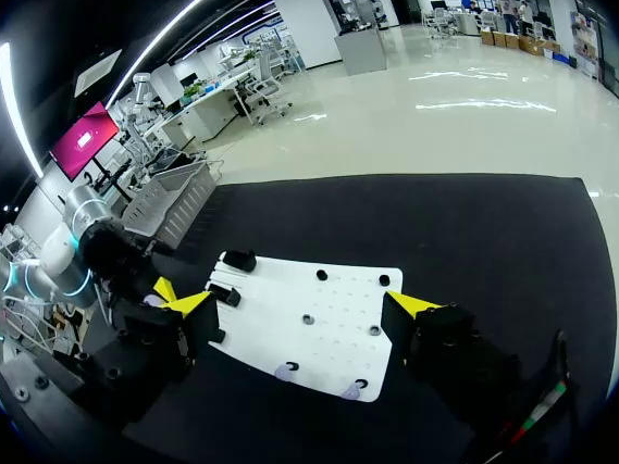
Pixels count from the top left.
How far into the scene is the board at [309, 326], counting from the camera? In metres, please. Roughly 0.259 m
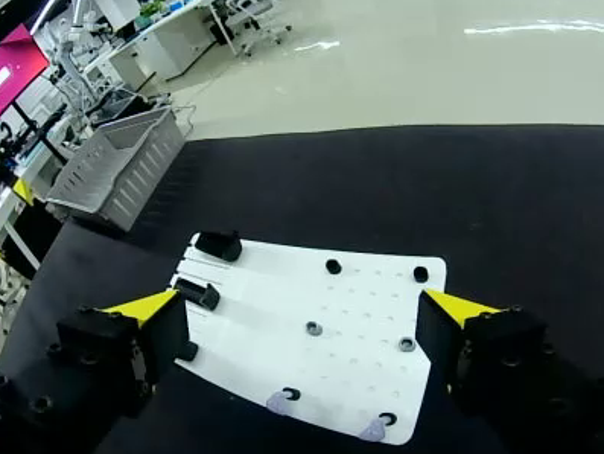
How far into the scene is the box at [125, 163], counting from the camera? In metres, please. Roughly 0.454 m
